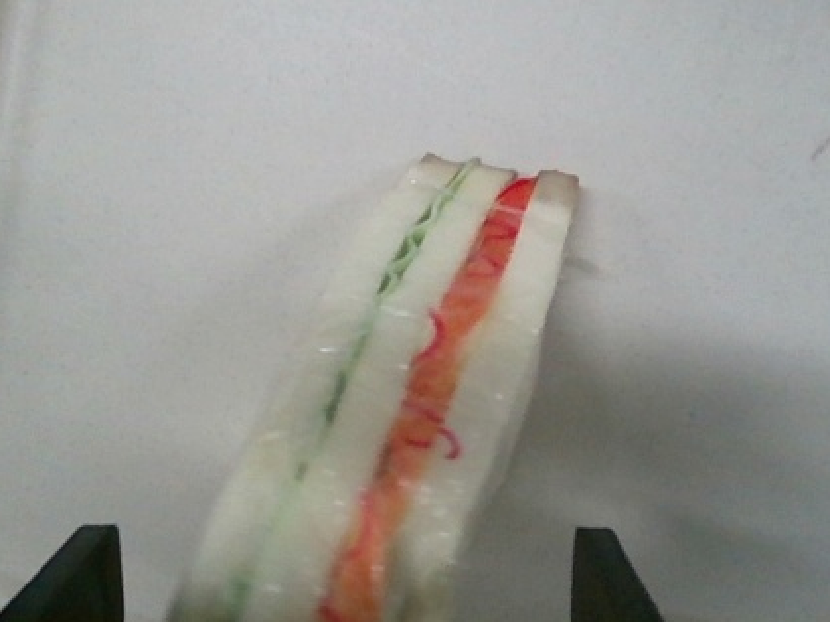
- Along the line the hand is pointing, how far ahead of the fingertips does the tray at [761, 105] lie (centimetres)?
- 5.8 cm in the pointing direction.
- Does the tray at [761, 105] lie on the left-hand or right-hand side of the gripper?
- right
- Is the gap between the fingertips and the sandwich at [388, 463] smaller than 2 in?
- yes
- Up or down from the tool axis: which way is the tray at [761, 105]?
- Move up.
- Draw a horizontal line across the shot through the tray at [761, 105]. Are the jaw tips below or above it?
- In the shot, the jaw tips are below the tray at [761, 105].
